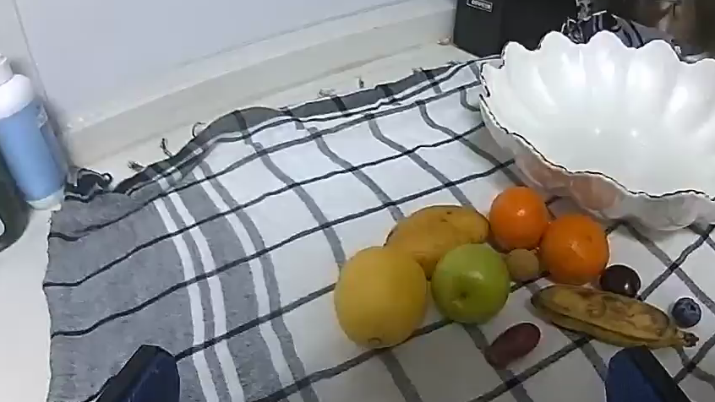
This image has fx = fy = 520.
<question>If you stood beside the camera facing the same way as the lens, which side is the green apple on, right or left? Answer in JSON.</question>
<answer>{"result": "right"}</answer>
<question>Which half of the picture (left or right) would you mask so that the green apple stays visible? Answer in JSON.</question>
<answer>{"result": "left"}</answer>
